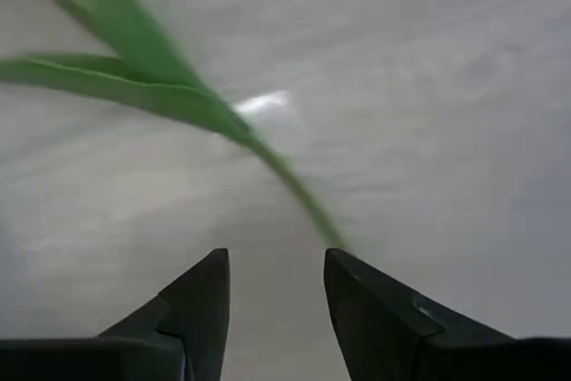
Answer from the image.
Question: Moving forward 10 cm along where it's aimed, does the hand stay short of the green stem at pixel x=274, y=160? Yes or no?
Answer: no

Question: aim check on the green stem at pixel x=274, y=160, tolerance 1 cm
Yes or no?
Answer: no

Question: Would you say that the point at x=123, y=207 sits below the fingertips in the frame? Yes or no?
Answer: no

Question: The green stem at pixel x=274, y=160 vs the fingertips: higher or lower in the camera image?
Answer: higher

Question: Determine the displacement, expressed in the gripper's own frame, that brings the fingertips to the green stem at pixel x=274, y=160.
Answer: right 0.2 cm / up 2.2 cm / forward 4.7 cm

